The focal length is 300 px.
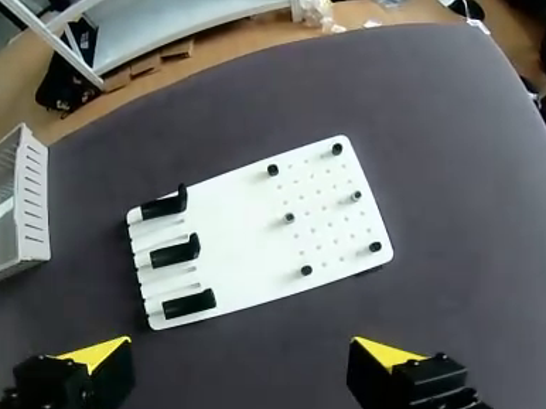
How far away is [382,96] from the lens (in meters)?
0.371

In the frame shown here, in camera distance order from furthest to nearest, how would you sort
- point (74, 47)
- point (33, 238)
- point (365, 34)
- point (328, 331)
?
point (74, 47) > point (365, 34) > point (33, 238) > point (328, 331)

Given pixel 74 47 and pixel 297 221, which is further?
pixel 74 47

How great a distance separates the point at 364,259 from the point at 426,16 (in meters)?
1.735

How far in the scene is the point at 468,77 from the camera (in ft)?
1.213

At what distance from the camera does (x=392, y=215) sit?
0.328 m

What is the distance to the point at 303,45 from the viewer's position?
1.346ft

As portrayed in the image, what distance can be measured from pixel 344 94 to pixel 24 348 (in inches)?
25.38

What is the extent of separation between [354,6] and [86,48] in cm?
152.1

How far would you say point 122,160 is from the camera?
0.394 metres

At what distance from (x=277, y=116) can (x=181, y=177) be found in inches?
5.77

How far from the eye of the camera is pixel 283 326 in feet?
1.014

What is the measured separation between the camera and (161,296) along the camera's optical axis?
0.328m

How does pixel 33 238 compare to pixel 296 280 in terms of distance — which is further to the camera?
pixel 33 238

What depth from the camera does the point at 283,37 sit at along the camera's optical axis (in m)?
1.347

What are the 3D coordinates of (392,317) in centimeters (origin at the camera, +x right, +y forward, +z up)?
(13.5, 29.7, -12.2)

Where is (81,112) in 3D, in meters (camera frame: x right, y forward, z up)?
(-1.077, 1.409, 0.566)

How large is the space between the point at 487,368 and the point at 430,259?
169mm

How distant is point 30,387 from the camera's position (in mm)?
44

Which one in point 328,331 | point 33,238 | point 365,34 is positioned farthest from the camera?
point 365,34

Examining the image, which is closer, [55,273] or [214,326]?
[214,326]

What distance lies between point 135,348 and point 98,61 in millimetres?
1601

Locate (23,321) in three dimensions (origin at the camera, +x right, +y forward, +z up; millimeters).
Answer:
(-421, 344, -186)
